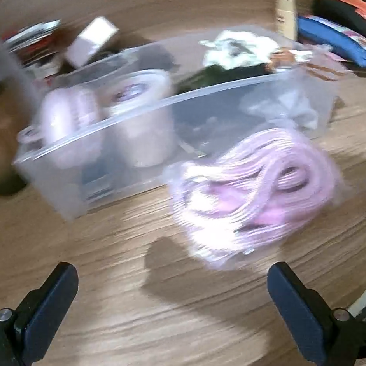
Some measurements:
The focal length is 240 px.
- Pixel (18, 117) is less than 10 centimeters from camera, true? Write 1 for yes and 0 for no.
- 0
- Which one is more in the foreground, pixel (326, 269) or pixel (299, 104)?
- pixel (326, 269)
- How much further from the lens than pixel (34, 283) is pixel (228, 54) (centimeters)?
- 3.4 centimeters
